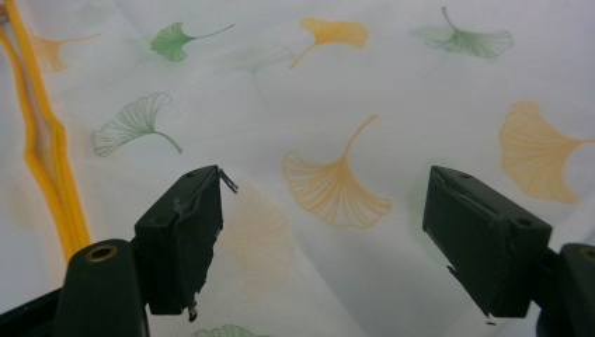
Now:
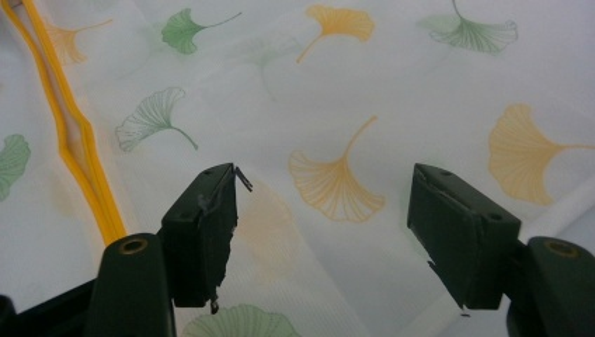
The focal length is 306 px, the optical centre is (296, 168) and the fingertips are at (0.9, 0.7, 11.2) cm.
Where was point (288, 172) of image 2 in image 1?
[282, 175]
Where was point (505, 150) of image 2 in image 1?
[518, 147]
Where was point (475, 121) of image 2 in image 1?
[481, 119]
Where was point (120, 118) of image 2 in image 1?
[98, 124]
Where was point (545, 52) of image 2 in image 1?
[543, 56]
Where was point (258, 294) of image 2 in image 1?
[247, 312]
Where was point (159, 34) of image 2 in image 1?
[148, 44]
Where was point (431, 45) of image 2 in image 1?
[427, 51]
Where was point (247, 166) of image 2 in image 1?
[236, 169]
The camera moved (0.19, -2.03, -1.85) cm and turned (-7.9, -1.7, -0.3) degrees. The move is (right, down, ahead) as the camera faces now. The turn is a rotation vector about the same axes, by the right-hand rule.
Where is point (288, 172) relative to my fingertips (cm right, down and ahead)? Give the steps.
In image 1: (282, 175)
Lens distortion: small
Corrected for the turn = (282, 175) rotated by (7.9, 1.7, 0.3) degrees = (291, 133)
Disparity in y = 133 - 172 = -39 px
Pixels from centre = 133 - 168 = -35 px
Depth = (focal length * move down - pixels from centre * move ahead) / disparity = (306 * (-2.03) - (-35) * (-1.85)) / (-39) = (-621.18 - 64.75) / (-39) = -685.93 / (-39) = 17.6 cm
Right of the camera = (x - centre x) * depth / focal length = (288 - 296) * 17.6 / 306 = -0.5 cm
Down from the camera = (y - centre y) * depth / focal length = (172 - 168) * 17.6 / 306 = 0.2 cm
Offset = (right, down, depth) - fingertips = (-0.5, 0.2, 17.6) - (0.9, 0.7, 11.2) = (-1.4, -0.5, 6.4) cm
Between the fingers? no
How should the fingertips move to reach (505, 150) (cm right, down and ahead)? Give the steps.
In image 1: (518, 147)
Lens distortion: small
Corrected for the turn = (518, 147) rotated by (7.9, 1.7, 0.3) degrees = (537, 104)
Disparity in y = 104 - 150 = -46 px
Pixels from centre = 104 - 168 = -64 px
Depth = (focal length * move down - pixels from centre * move ahead) / disparity = (306 * (-2.03) - (-64) * (-1.85)) / (-46) = (-621.18 - 118.4) / (-46) = -739.58 / (-46) = 16.1 cm
Right of the camera = (x - centre x) * depth / focal length = (505 - 296) * 16.1 / 306 = 11.0 cm
Down from the camera = (y - centre y) * depth / focal length = (150 - 168) * 16.1 / 306 = -0.9 cm
Offset = (right, down, depth) - fingertips = (11.0, -0.9, 16.1) - (0.9, 0.7, 11.2) = (10.1, -1.6, 4.9) cm
Between the fingers? no
